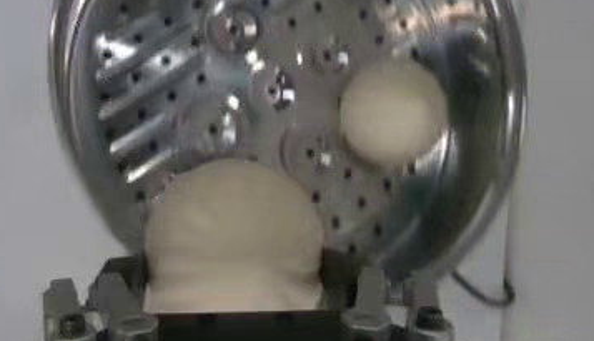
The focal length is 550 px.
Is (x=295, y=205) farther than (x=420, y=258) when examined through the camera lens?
No

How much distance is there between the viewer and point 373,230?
0.415m

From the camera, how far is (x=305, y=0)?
409 millimetres

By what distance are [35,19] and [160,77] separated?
0.679ft

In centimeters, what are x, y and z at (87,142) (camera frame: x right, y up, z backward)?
(-13.6, 1.8, -34.0)

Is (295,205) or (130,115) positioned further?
(130,115)

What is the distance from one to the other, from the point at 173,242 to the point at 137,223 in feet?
0.469

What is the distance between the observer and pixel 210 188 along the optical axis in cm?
22.8

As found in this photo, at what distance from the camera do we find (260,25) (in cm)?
39.6

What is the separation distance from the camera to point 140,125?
0.364m

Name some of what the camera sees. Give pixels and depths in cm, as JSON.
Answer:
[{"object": "steamer", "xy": [185, 29], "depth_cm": 37.9}, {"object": "baozi", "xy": [393, 110], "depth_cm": 38.3}]

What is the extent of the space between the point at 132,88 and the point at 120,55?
25 mm

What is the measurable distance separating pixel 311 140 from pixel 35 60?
28.0 centimetres

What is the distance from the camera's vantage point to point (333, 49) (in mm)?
411

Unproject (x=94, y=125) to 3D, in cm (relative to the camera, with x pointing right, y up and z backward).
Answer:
(-13.5, 3.0, -34.9)

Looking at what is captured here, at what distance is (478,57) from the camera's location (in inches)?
15.58

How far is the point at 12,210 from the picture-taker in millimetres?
467

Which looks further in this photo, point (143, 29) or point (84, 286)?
point (84, 286)
